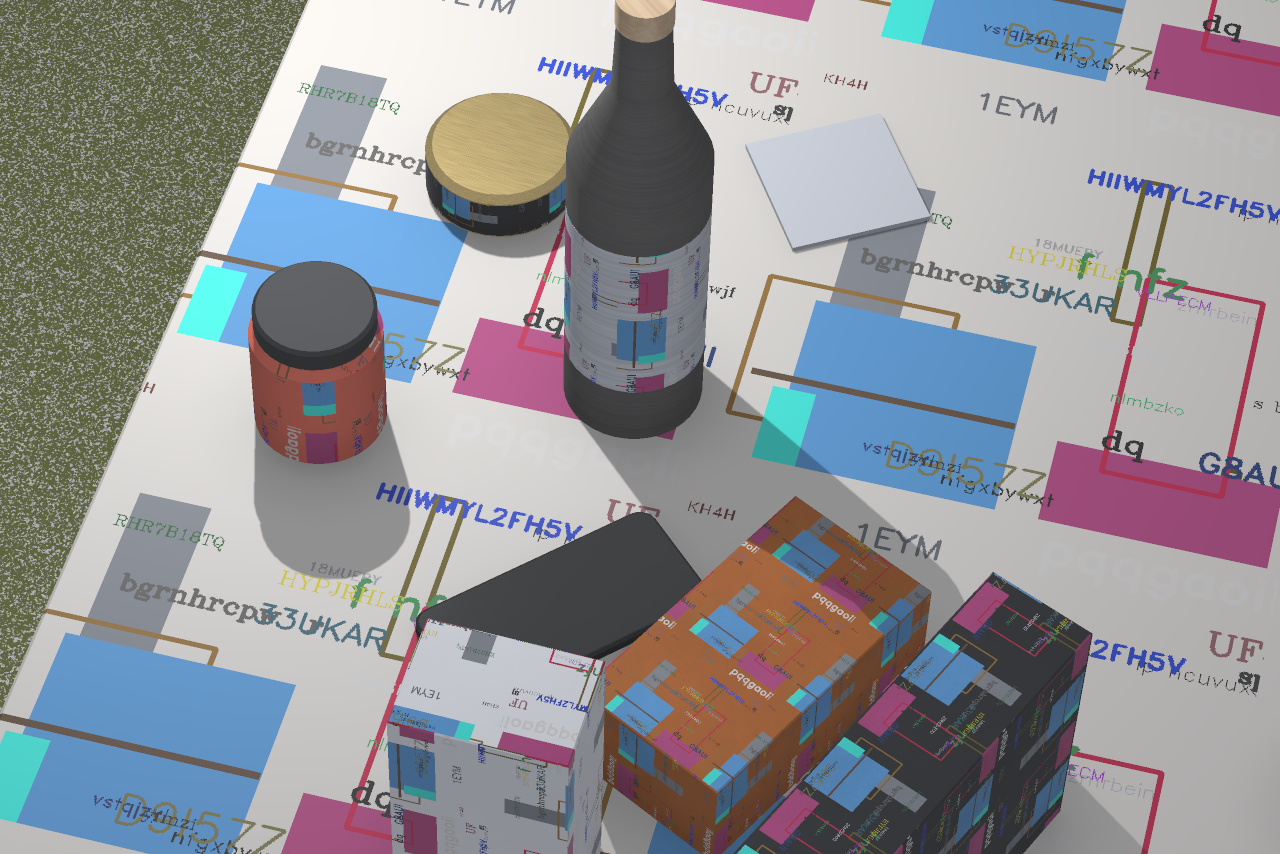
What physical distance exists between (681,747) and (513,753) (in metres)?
0.144

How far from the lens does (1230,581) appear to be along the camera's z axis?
2.191 meters

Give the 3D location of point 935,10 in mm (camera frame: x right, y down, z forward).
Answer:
(174, -245, 2447)

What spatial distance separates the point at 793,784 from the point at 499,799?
0.208 meters

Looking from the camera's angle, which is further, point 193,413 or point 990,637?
point 193,413

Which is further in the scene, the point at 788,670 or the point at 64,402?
the point at 64,402

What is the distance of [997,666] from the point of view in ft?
6.441

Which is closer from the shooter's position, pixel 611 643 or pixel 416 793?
pixel 416 793

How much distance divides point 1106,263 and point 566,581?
38.0 cm

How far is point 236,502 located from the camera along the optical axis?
2.209 m

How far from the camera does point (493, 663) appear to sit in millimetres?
1951

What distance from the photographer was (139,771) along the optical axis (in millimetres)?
2101

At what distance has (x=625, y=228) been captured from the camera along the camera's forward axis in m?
2.108

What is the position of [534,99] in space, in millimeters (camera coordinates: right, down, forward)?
(-60, -185, 2350)

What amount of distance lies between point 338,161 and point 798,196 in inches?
10.33

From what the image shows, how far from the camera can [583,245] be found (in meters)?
2.137

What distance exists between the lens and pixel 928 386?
7.445 ft

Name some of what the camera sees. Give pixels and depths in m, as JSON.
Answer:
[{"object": "can", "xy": [498, 164], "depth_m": 2.317}, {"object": "phone", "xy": [580, 591], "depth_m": 2.167}]
